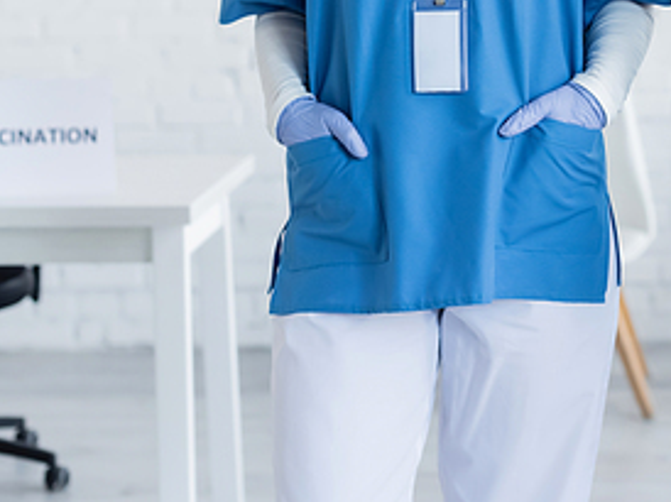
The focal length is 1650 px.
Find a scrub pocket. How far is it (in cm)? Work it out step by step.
Pixel: (331, 206)
Opposite edges: (319, 138), (339, 263)
Size in the image = √((339 − 319)² + (263 − 138)²) = 127 px
Actual size ≈ 15.3 cm
Depth = focal length × actual size ÷ size in the image = 1650 × 15.3 ÷ 127 = 198.8 cm
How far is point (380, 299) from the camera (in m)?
1.963
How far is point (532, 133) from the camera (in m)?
1.998
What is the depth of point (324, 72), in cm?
205.0
